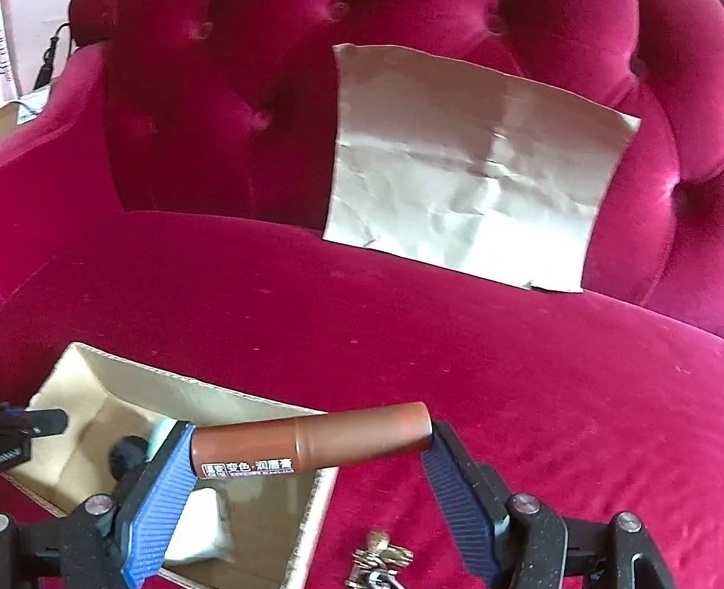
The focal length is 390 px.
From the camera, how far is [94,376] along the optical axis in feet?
0.827

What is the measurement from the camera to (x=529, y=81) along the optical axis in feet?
0.949

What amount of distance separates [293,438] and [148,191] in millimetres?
570

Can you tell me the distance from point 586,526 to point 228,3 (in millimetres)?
580

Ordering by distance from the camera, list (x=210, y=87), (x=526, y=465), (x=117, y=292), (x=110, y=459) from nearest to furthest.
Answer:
(x=110, y=459) < (x=526, y=465) < (x=117, y=292) < (x=210, y=87)

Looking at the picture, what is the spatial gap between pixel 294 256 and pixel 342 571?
1.061 feet

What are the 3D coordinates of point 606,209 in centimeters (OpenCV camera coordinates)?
(28.3, -10.2, 37.4)

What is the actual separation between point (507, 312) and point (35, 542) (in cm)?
39.4

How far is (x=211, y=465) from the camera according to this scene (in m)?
0.096

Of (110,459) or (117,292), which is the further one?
(117,292)

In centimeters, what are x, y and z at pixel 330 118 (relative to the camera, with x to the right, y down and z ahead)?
(-3.2, -20.4, 41.4)

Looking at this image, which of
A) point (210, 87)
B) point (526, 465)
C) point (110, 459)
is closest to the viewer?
point (110, 459)

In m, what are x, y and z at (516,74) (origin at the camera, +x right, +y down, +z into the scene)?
(0.173, -0.239, 0.346)

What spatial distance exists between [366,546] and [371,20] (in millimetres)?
500

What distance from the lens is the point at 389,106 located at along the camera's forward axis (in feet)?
1.214

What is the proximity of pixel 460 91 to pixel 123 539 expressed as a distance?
39.5 cm

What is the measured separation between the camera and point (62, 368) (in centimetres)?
21.6

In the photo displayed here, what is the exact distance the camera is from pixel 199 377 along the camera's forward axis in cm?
29.9

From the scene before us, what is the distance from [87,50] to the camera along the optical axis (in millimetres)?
438

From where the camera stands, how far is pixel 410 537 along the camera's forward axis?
0.713 feet

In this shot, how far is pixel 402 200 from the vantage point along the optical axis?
0.429 meters

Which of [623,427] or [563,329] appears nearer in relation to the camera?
[623,427]

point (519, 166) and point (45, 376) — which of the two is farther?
point (519, 166)
